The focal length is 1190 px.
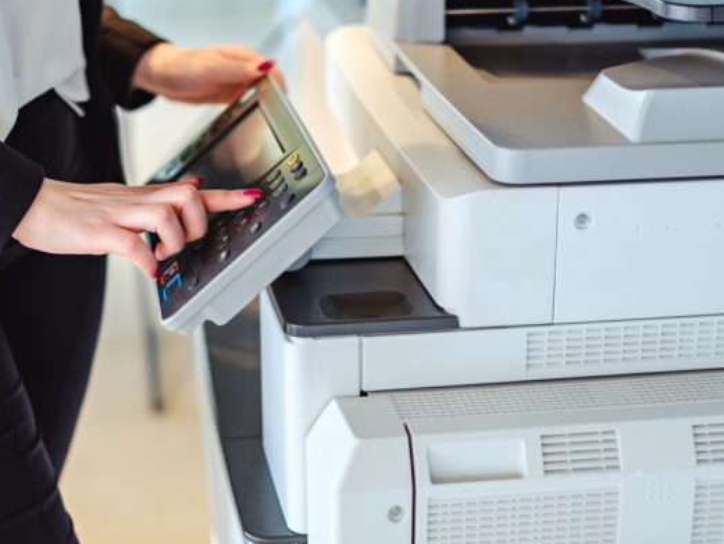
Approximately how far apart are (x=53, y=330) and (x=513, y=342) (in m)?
0.47

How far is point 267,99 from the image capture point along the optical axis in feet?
3.47

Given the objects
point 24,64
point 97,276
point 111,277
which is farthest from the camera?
point 111,277

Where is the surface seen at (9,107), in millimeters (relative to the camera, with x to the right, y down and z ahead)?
(-274, -127, 918)

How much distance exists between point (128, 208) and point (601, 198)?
1.07ft

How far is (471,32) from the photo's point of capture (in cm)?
120

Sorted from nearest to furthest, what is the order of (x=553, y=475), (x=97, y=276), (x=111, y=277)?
(x=553, y=475), (x=97, y=276), (x=111, y=277)

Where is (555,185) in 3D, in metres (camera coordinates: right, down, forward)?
(0.13, -0.06, 0.83)

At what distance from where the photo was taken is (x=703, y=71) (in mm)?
911

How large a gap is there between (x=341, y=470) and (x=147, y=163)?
2.93 metres

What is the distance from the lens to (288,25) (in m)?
3.25

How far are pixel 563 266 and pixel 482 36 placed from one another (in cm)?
41

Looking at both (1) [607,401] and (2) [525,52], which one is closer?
(1) [607,401]

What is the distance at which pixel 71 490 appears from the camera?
6.56 feet

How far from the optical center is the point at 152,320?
2246 mm

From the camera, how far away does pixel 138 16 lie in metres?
5.45

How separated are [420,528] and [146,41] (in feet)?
2.25

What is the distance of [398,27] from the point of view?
3.75 ft

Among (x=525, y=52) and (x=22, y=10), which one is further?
(x=525, y=52)

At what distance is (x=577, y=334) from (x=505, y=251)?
94 mm

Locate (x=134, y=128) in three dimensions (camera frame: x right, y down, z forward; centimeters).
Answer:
(-78, -49, 405)

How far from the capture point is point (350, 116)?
47.8 inches

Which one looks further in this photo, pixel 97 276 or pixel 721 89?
pixel 97 276
